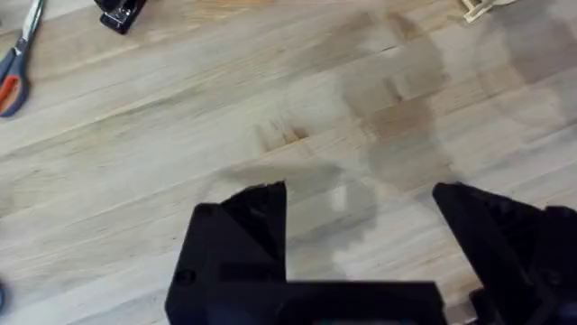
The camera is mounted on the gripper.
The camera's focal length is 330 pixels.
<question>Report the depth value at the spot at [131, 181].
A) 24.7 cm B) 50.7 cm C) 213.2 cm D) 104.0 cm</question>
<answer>B) 50.7 cm</answer>
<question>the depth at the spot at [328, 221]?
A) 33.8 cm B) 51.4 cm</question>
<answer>B) 51.4 cm</answer>
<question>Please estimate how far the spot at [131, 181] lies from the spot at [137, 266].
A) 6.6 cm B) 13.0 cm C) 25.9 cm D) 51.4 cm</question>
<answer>B) 13.0 cm</answer>
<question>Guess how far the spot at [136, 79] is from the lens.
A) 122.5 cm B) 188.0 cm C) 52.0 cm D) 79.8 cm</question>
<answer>C) 52.0 cm</answer>
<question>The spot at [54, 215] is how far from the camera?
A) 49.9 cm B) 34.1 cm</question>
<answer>A) 49.9 cm</answer>
